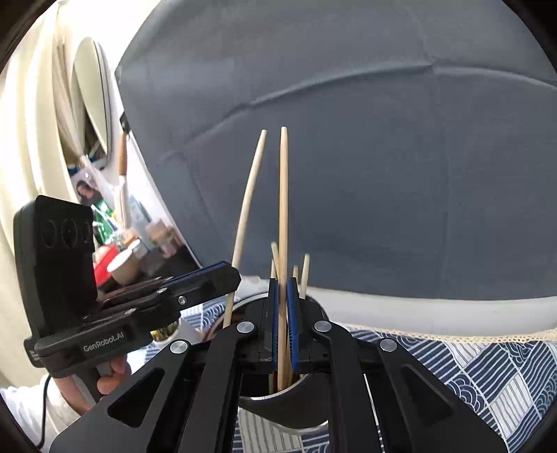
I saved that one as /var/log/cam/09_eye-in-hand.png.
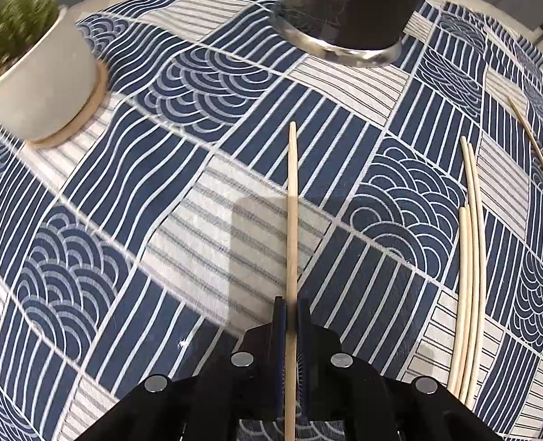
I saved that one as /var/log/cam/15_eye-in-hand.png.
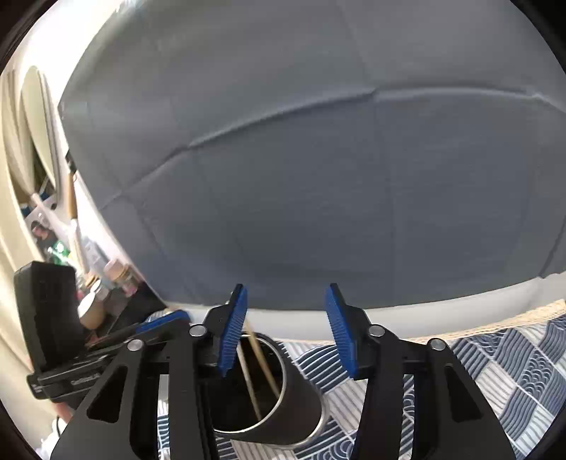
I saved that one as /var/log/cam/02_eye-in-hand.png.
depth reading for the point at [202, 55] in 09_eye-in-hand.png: 0.207 m
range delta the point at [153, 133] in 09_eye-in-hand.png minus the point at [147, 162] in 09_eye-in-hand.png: -0.075 m
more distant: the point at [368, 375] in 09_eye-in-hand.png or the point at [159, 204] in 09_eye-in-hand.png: The point at [159, 204] in 09_eye-in-hand.png
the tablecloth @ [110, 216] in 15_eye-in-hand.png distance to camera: 0.130 m
